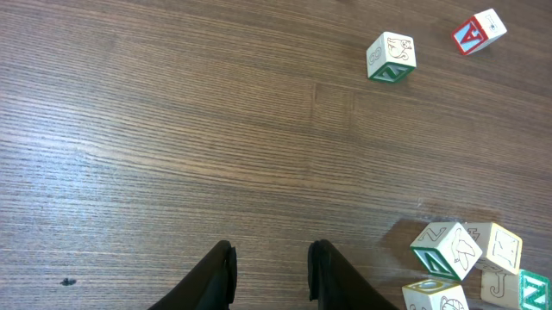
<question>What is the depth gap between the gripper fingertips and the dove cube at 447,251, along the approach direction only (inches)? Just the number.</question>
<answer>3.1</answer>
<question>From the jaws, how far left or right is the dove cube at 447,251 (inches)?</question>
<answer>4.8 right</answer>
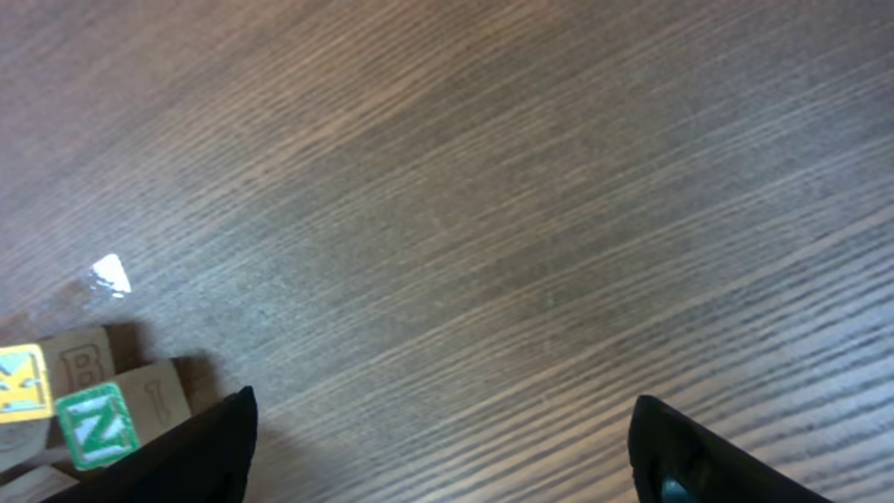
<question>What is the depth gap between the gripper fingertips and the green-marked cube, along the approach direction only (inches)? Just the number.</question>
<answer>2.2</answer>
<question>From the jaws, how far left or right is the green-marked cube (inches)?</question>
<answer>5.2 left</answer>
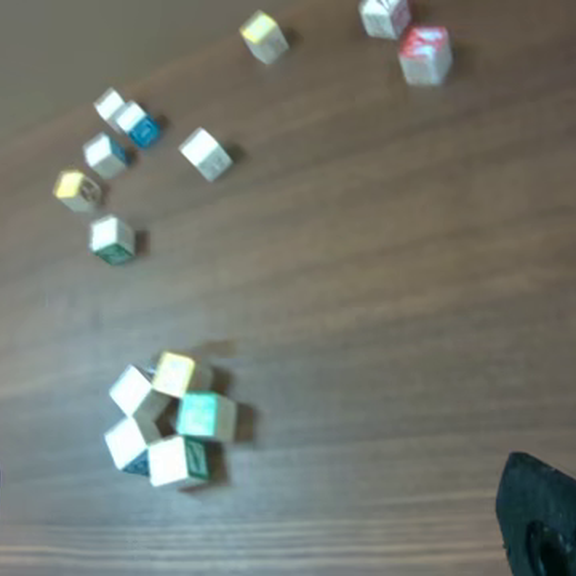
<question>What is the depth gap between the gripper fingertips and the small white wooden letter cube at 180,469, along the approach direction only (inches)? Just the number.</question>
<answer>7.9</answer>
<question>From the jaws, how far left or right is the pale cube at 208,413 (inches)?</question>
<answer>1.1 left</answer>
